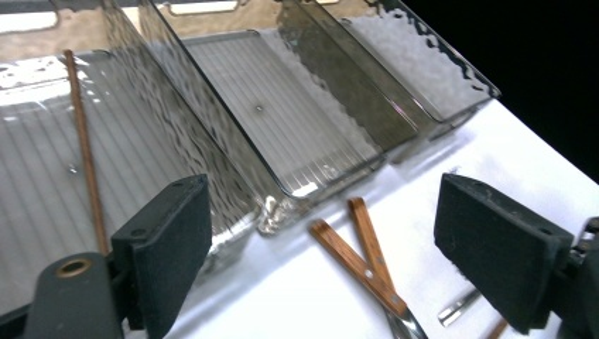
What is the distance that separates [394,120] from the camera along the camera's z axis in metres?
0.292

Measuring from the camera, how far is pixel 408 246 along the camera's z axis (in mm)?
299

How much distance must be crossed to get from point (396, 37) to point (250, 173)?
0.352 meters

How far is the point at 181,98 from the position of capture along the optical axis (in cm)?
21.6

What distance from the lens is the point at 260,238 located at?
0.841 ft

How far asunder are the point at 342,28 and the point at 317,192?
208mm

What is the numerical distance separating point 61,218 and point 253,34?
30.5 cm

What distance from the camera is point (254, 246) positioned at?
0.251 meters

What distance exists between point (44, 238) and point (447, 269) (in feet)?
1.100

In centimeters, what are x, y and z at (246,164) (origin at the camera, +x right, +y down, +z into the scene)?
(-3.9, -0.4, 22.6)

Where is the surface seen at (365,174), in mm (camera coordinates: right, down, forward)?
(62, 4, 290)

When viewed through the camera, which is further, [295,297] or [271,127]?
[271,127]

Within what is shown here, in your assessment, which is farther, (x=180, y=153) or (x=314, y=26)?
(x=314, y=26)

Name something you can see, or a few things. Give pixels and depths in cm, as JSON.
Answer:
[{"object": "brown chopstick", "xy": [84, 150], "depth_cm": 24.7}]

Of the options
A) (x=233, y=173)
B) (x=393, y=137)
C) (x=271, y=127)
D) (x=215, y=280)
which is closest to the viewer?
(x=233, y=173)

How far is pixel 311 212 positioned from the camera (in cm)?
27.6

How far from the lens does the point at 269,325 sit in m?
0.222

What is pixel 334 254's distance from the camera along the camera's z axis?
10.23 inches
